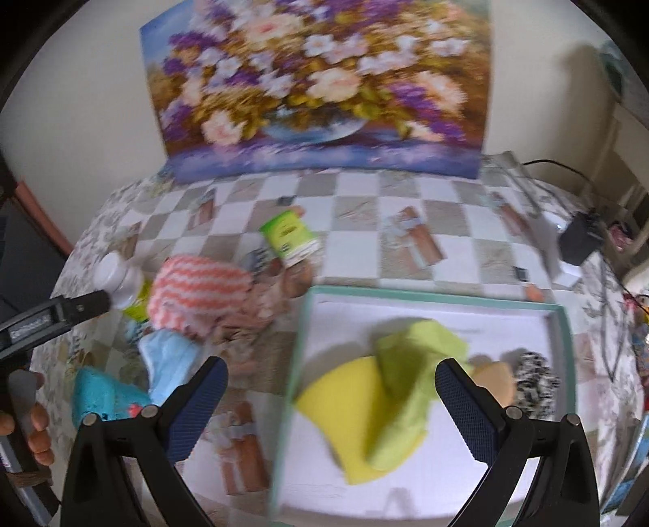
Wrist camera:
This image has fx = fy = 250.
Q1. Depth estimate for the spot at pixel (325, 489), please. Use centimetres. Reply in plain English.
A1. The distance between the lens and the spot at pixel (325, 489) is 16.6 cm.

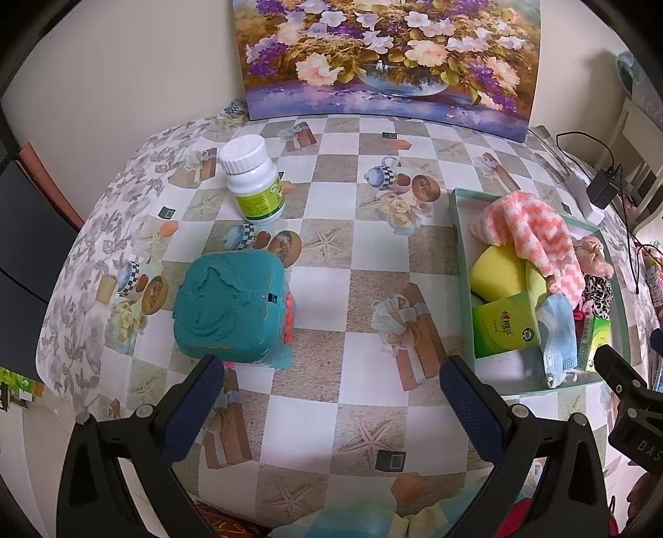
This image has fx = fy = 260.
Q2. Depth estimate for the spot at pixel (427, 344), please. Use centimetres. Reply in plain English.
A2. The distance between the lens and the spot at pixel (427, 344) is 22.1 cm.

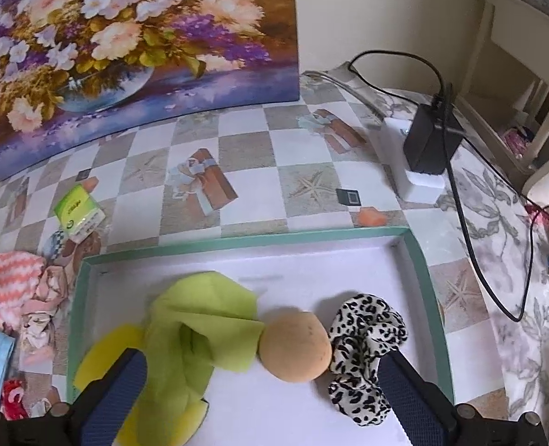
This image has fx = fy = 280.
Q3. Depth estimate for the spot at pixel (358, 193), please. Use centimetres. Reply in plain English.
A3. The distance between the lens and the spot at pixel (358, 193) is 27.9 cm.

